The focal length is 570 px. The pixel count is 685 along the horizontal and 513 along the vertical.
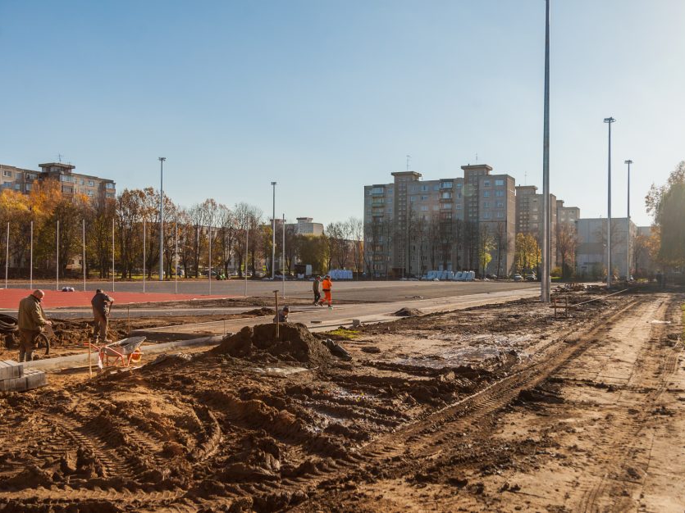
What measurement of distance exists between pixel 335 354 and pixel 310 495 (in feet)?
25.6

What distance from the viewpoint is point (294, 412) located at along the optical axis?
7.80 meters

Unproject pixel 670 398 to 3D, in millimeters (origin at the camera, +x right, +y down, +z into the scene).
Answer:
(5139, 2231, 8731)

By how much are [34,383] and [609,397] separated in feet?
30.9

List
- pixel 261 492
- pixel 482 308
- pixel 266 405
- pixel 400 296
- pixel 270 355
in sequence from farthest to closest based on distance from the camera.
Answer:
pixel 400 296
pixel 482 308
pixel 270 355
pixel 266 405
pixel 261 492

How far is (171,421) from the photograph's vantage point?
720 centimetres

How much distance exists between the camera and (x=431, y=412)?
801 cm

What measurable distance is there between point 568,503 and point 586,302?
1238 inches

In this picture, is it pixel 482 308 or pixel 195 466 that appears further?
pixel 482 308

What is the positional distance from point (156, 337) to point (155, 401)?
8.33 m

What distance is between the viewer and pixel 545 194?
108 ft

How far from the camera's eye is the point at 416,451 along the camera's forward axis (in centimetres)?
627

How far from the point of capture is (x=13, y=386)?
9.19 metres

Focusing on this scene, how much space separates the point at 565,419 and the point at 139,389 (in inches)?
258

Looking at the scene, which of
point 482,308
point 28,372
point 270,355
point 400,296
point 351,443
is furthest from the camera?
point 400,296

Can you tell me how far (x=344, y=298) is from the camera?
129ft

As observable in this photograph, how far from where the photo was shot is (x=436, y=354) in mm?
13646

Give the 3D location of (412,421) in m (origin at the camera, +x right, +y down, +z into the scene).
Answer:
(0.93, 2.21, 7.54)

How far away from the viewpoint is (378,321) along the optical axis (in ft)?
73.2

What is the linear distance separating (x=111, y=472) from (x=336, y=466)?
2.19 meters

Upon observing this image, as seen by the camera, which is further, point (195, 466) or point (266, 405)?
point (266, 405)

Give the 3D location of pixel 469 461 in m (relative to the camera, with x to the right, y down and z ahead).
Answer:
(1.32, 2.14, 5.85)

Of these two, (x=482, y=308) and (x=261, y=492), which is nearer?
(x=261, y=492)
